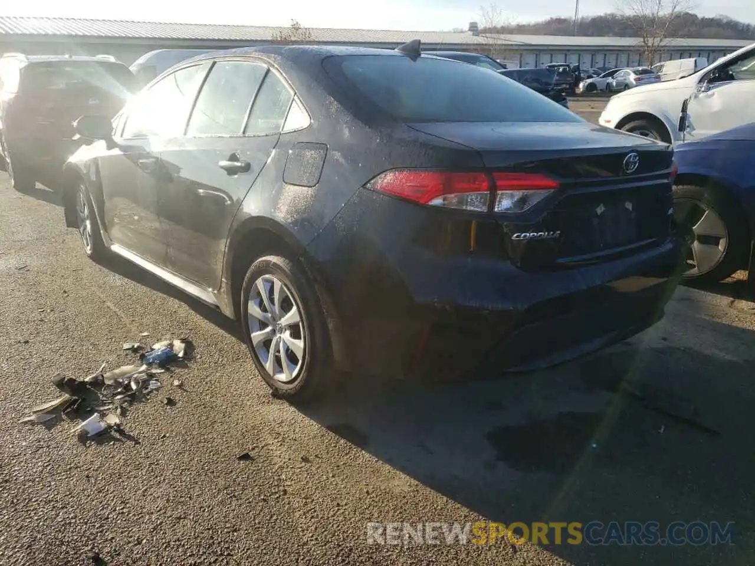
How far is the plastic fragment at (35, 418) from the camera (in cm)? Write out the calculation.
Opposite edges: (19, 422), (55, 416)
Real size ~ 17.8 cm
Size in the image = sqrt((55 - 19)**2 + (422 - 416)**2) = 36 px
Focal length ~ 650 px
Distance = focal length * real size / size in the image = 650 * 17.8 / 36 = 321.4 cm
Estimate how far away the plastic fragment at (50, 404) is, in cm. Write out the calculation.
Opposite edges: (33, 414), (73, 397)
Real size ~ 21.7 cm
Size in the image = sqrt((73 - 33)**2 + (414 - 397)**2) = 43 px
Distance = focal length * real size / size in the image = 650 * 21.7 / 43 = 328.0 cm
